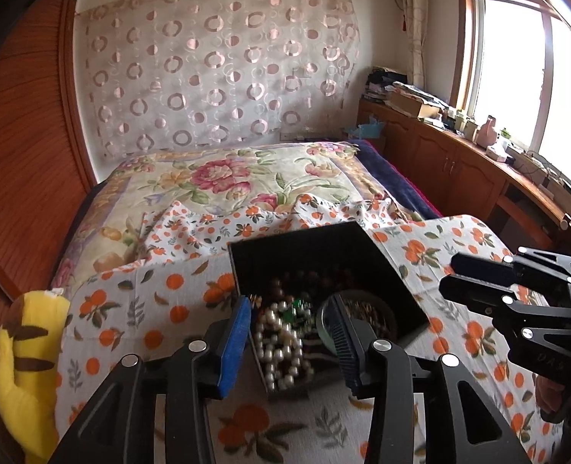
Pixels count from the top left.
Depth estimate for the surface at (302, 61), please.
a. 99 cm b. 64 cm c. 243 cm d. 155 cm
d. 155 cm
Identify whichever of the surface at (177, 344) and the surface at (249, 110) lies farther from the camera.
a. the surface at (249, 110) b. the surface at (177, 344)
a. the surface at (249, 110)
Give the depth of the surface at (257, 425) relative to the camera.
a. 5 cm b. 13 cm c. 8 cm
b. 13 cm
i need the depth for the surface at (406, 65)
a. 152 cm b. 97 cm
a. 152 cm
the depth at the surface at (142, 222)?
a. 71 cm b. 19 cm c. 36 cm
a. 71 cm
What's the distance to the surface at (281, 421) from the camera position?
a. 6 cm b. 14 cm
b. 14 cm
